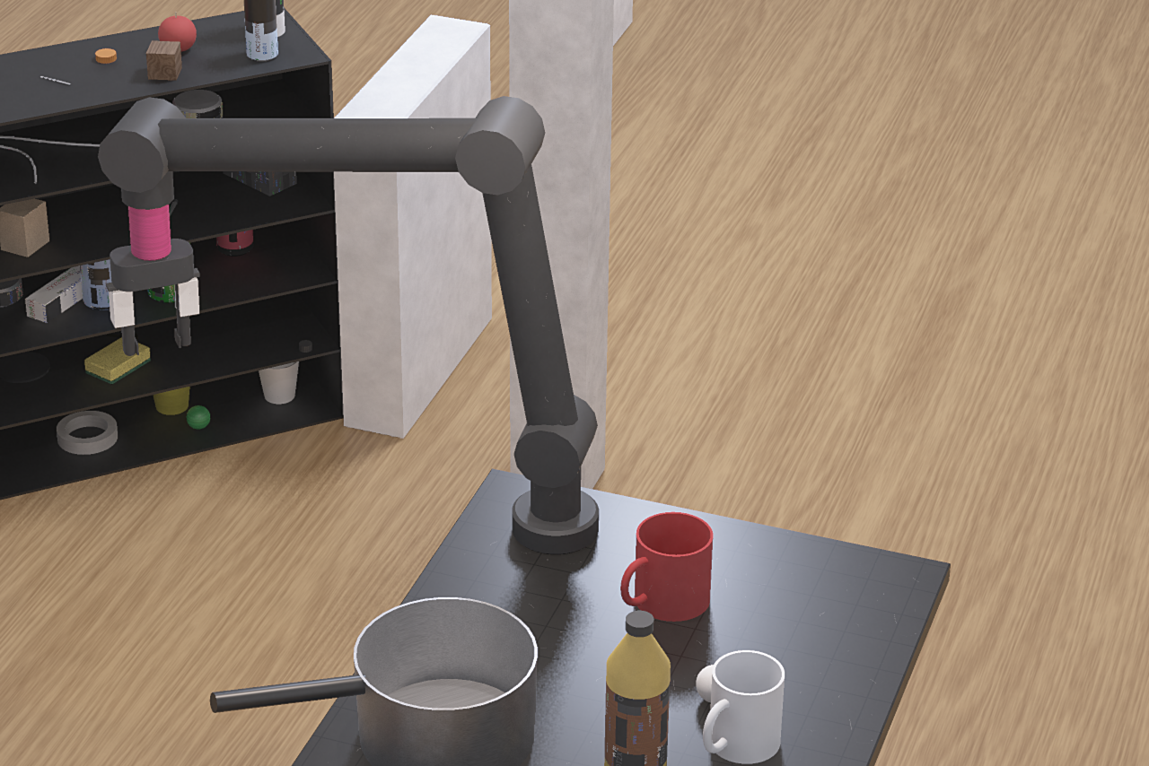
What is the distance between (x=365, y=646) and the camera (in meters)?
3.105

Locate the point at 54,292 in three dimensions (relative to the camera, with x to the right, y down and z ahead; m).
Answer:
(-0.901, -0.156, 4.885)

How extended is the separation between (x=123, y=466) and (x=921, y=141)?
2.023m

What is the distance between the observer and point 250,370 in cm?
501.9

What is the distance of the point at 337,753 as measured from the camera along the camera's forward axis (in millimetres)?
3097

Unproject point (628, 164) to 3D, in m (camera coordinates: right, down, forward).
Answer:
(0.116, -0.466, 6.009)

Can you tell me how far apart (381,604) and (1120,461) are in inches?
54.17

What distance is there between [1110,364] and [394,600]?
1522 mm

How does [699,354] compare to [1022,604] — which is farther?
[699,354]

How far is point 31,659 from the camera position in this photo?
178.99 inches

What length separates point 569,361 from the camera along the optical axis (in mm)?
4788

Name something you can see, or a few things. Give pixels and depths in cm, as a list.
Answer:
- bottle (637, 697): 299.2 cm
- mug (670, 567): 326.5 cm

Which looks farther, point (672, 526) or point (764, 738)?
point (672, 526)

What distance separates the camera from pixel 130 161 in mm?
3278

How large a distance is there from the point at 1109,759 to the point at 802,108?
2.245 meters

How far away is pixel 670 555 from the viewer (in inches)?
128.25

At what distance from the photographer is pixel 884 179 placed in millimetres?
5963

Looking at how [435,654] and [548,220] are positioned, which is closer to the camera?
[435,654]
